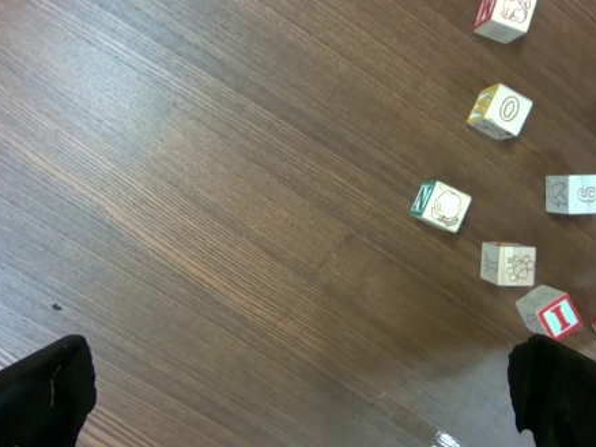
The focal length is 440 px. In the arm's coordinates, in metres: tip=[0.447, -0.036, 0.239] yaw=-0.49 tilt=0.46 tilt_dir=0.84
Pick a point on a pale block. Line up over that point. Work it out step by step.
Pale block: pixel (440, 206)
Going straight down, the gripper lands at: (270, 241)
Error right in the image ≈ 0.124 m
Error up in the image ≈ 0.029 m
Image right, in the arm's axes = (cos(yaw), sin(yaw)) = (cos(-0.49), sin(-0.49)) = (0.882, -0.471)
Image up, in the arm's axes = (-sin(yaw), cos(yaw)) = (0.471, 0.882)
Move = error right × image right + error up × image up = 0.124 × (0.882, -0.471) + 0.029 × (0.471, 0.882) = (0.123, -0.033) m
Goal = tip + move = (0.447, -0.036) + (0.123, -0.033) = (0.570, -0.069) m
Length of the move = √(0.123² + (-0.033)²) = 0.127 m
Already lined up (within 0.02 m)? 0.127 ≥ 0.02, so no
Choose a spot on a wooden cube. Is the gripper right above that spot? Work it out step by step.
Wooden cube: pixel (506, 10)
Going straight down, the gripper lands at: (270, 241)
Error right in the image ≈ 0.173 m
Error up in the image ≈ 0.177 m
Image right, in the arm's axes = (cos(yaw), sin(yaw)) = (cos(-0.49), sin(-0.49)) = (0.882, -0.471)
Image up, in the arm's axes = (-sin(yaw), cos(yaw)) = (0.471, 0.882)
Move = error right × image right + error up × image up = 0.173 × (0.882, -0.471) + 0.177 × (0.471, 0.882) = (0.236, 0.075) m
Goal = tip + move = (0.447, -0.036) + (0.236, 0.075) = (0.683, 0.039) m
Length of the move = √(0.236² + 0.075²) = 0.248 m
Lined up (within 0.02 m)? 0.248 ≥ 0.02, so no
